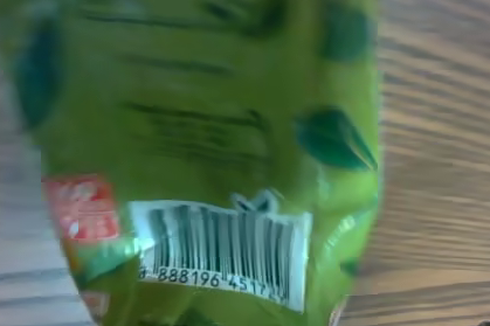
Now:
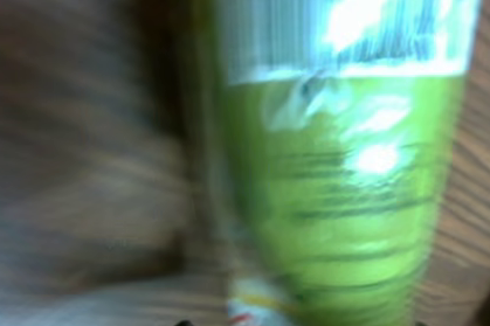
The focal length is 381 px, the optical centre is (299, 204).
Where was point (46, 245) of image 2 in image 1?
out of view
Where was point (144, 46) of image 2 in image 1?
out of view
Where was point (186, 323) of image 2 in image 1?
on the gripper
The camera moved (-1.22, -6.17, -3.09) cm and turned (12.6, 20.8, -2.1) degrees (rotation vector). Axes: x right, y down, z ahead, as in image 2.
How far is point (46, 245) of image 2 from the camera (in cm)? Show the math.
Same point in image 1: out of view, so can't triangulate
Depth: about 9.3 cm
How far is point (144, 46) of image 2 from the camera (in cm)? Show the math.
Same point in image 1: out of view, so can't triangulate
Depth: about 9.1 cm
